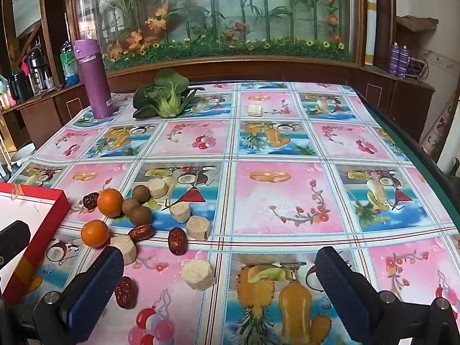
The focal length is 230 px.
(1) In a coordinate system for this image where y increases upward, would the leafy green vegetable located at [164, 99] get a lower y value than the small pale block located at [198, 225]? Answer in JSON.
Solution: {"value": "no"}
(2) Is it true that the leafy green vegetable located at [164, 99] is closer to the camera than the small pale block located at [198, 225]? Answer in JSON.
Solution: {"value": "no"}
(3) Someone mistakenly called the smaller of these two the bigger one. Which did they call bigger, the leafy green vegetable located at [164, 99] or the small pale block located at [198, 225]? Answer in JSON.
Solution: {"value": "the small pale block"}
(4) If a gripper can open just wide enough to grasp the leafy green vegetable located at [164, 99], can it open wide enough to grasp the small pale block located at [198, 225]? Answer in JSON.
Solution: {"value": "yes"}
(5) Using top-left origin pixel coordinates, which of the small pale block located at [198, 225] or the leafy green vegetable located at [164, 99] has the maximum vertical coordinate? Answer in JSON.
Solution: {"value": "the small pale block"}
